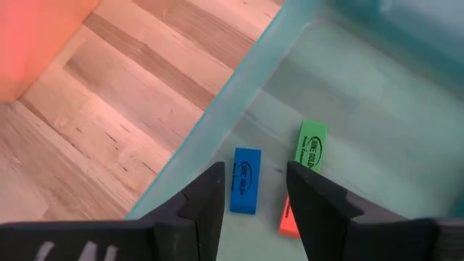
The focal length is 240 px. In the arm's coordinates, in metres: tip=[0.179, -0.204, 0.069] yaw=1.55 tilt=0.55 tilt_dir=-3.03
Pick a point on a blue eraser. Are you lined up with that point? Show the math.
Blue eraser: pixel (245, 180)
Spot straight below the gripper: (258, 173)
Offset right in the picture ≈ -0.010 m
Offset up in the picture ≈ -0.006 m
Picture right, in the arm's axes = (cos(yaw), sin(yaw)) = (cos(1.55), sin(1.55)) = (0.021, 1.000)
Picture up, in the arm's axes = (-sin(yaw), cos(yaw)) = (-1.000, 0.021)
Move = offset right · picture right + offset up · picture up = -0.010 · (0.021, 1.000) + (-0.006) · (-1.000, 0.021) = (0.006, -0.010) m
Goal = tip + move = (0.179, -0.204) + (0.006, -0.010) = (0.185, -0.214) m
Distance to move = √(0.006² + (-0.010)²) = 0.012 m
Lined up (within 0.02 m)? 0.012 < 0.02, so yes
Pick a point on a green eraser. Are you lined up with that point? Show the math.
Green eraser: pixel (310, 146)
Spot straight below the gripper: (258, 173)
Offset right in the picture ≈ 0.040 m
Offset up in the picture ≈ 0.021 m
Picture right, in the arm's axes = (cos(yaw), sin(yaw)) = (cos(1.55), sin(1.55)) = (0.021, 1.000)
Picture up, in the arm's axes = (-sin(yaw), cos(yaw)) = (-1.000, 0.021)
Move = offset right · picture right + offset up · picture up = 0.040 · (0.021, 1.000) + 0.021 · (-1.000, 0.021) = (-0.020, 0.040) m
Goal = tip + move = (0.179, -0.204) + (-0.020, 0.040) = (0.159, -0.164) m
Distance to move = √((-0.020)² + 0.040²) = 0.045 m
Lined up (within 0.02 m)? 0.045 ≥ 0.02, so no
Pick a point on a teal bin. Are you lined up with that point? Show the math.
Teal bin: pixel (217, 148)
Spot straight below the gripper: (258, 173)
Offset right in the picture ≈ -0.033 m
Offset up in the picture ≈ 0.019 m
Picture right, in the arm's axes = (cos(yaw), sin(yaw)) = (cos(1.55), sin(1.55)) = (0.021, 1.000)
Picture up, in the arm's axes = (-sin(yaw), cos(yaw)) = (-1.000, 0.021)
Move = offset right · picture right + offset up · picture up = -0.033 · (0.021, 1.000) + 0.019 · (-1.000, 0.021) = (-0.020, -0.033) m
Goal = tip + move = (0.179, -0.204) + (-0.020, -0.033) = (0.159, -0.237) m
Distance to move = √((-0.020)² + (-0.033)²) = 0.039 m
Lined up (within 0.02 m)? 0.039 ≥ 0.02, so no
